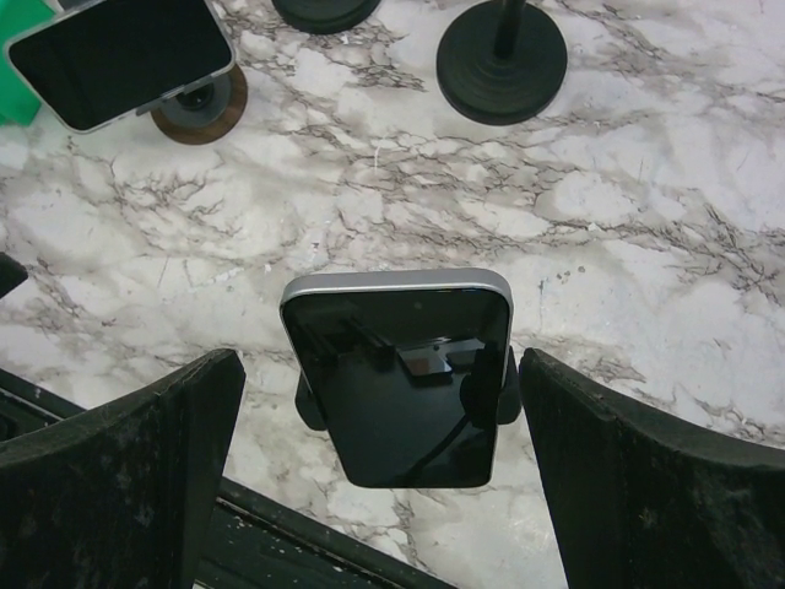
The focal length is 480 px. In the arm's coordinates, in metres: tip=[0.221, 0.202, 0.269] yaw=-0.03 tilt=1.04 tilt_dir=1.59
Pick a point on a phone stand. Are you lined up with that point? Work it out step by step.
Phone stand: pixel (503, 52)
Going straight down, the gripper lands at: (381, 362)
Error right in the picture ~ 0.077 m
Error up in the picture ~ 0.261 m
Picture right, in the arm's axes = (cos(yaw), sin(yaw)) = (cos(-0.03), sin(-0.03)) = (1.000, -0.030)
Picture up, in the arm's axes = (-sin(yaw), cos(yaw)) = (0.030, 1.000)
Move = error right * picture right + error up * picture up = 0.077 * (1.000, -0.030) + 0.261 * (0.030, 1.000) = (0.085, 0.259) m
New position = tip + move = (0.221, 0.202) + (0.085, 0.259) = (0.306, 0.461) m
Distance to move = sqrt(0.085**2 + 0.259**2) = 0.273 m
Lined up (within 0.02 m)? 0.273 >= 0.02, so no
